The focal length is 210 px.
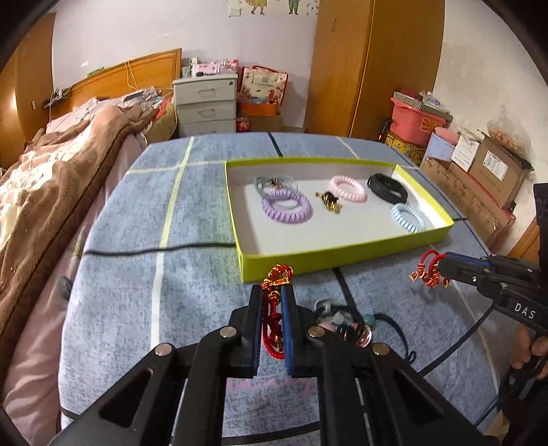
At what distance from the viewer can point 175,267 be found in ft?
0.552

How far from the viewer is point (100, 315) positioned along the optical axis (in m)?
0.123

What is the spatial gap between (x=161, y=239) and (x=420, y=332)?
261 mm

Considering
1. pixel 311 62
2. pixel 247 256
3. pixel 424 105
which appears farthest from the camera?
pixel 311 62

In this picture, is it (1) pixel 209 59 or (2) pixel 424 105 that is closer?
(2) pixel 424 105

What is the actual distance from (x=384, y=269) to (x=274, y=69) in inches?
69.45

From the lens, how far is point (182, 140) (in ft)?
1.182

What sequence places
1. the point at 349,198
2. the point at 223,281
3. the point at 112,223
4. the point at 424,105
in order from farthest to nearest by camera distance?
the point at 424,105 → the point at 349,198 → the point at 112,223 → the point at 223,281

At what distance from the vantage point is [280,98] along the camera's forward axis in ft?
4.513

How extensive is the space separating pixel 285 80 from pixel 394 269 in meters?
1.624

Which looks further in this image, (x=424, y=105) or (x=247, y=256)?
(x=424, y=105)

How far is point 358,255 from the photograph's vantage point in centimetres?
17.4

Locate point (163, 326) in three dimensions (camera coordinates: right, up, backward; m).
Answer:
(-0.079, -0.067, -0.131)

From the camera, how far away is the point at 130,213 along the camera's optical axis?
20.9 cm

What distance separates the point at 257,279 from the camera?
16.4 cm

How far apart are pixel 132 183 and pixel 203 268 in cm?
19.6

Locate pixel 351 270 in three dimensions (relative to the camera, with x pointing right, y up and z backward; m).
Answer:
(0.074, -0.032, -0.182)

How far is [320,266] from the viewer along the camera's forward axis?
0.171 m

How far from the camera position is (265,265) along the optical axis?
0.152 m

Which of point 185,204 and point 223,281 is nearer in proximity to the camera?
point 223,281

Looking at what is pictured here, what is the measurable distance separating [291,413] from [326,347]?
3.10 inches

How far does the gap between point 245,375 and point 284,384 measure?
0.234 feet

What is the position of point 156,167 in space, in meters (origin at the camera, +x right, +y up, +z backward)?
(-0.180, 0.109, -0.285)
